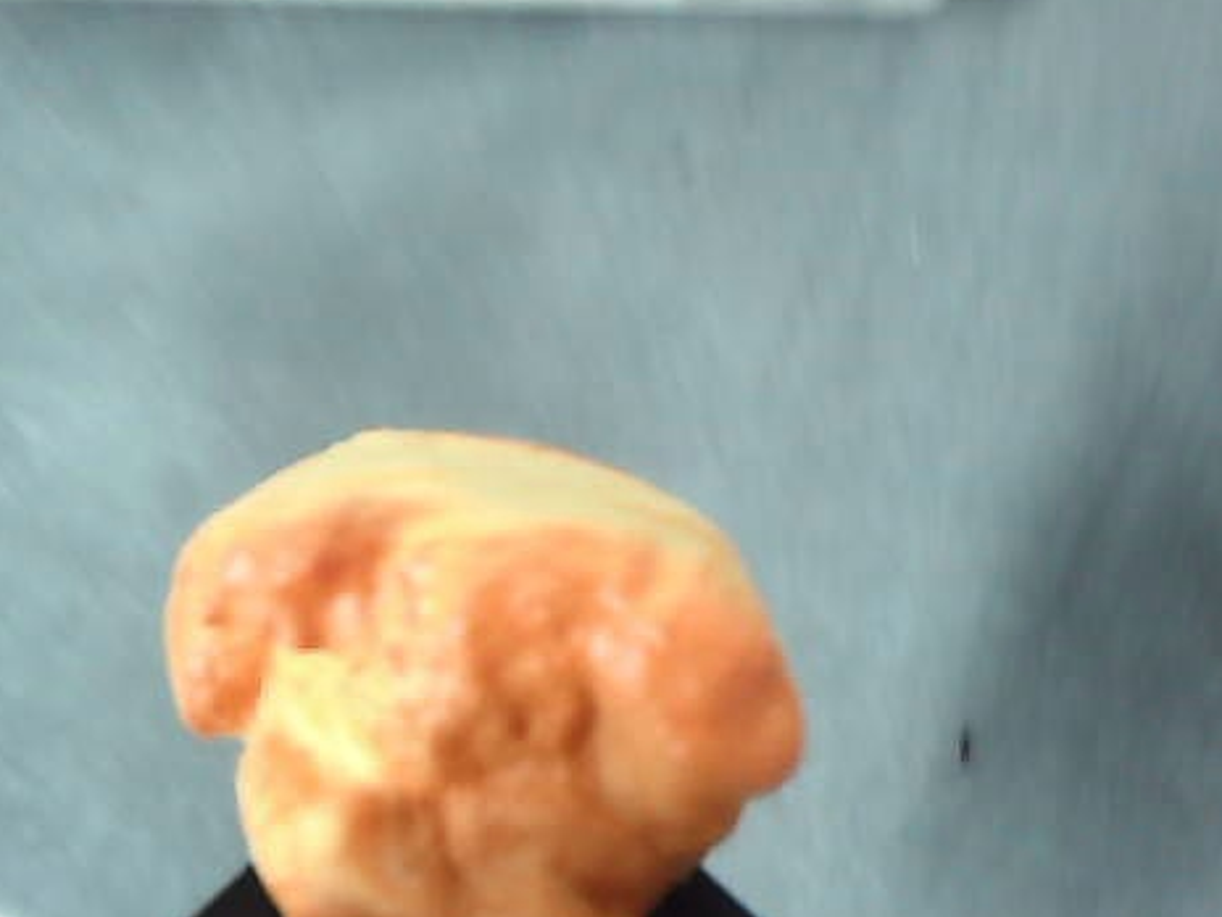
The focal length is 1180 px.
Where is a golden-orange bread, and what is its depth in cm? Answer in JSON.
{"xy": [485, 718], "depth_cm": 8.0}
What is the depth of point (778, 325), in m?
0.30
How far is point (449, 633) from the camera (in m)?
0.08
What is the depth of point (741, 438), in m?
0.29
